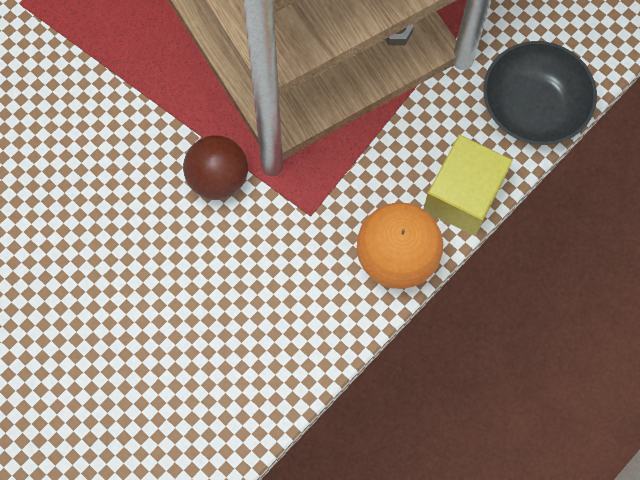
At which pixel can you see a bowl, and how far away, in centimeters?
(540, 92), 110.1 centimeters

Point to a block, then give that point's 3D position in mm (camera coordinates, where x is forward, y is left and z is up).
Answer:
(467, 184), at (1026, -126, 48)

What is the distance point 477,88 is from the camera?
1107mm

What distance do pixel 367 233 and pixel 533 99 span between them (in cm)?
22.1

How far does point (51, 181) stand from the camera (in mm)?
1075

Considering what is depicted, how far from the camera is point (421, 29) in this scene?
3.619ft

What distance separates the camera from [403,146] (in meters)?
1.09

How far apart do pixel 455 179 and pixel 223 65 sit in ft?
0.78

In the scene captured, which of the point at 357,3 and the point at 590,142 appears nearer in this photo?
the point at 357,3

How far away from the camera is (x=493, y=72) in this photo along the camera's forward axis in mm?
1087

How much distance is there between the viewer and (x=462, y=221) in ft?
3.42

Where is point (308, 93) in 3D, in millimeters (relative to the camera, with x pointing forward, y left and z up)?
(1082, 10, 133)

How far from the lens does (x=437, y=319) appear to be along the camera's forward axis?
1812 mm

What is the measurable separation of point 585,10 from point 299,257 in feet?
1.19

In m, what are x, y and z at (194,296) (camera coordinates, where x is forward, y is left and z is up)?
(1.044, 0.109, -0.049)

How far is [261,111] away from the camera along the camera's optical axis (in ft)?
3.09

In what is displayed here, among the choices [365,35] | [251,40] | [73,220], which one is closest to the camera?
[251,40]

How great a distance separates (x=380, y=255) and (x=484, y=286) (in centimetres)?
86.1

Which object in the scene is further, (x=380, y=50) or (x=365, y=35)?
(x=380, y=50)
